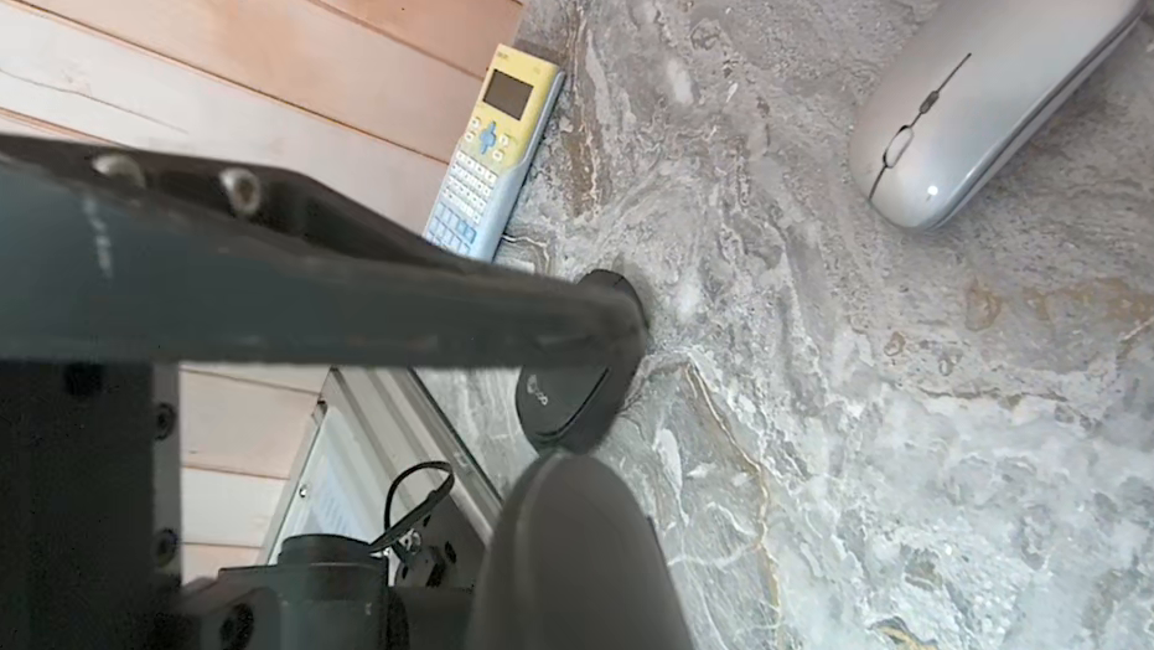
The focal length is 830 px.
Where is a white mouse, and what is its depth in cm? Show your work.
Pixel: (1034, 20)
Opposite edges: (932, 14), (1044, 123)
Size in the image = √((1044 − 932)² + (123 − 14)²) = 156 px
Real size ≈ 5.5 cm
Depth = focal length × real size ÷ size in the image = 830 × 5.5 ÷ 156 = 29.3 cm
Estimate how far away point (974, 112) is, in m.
0.284
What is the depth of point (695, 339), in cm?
38.9
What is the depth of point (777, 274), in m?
0.361
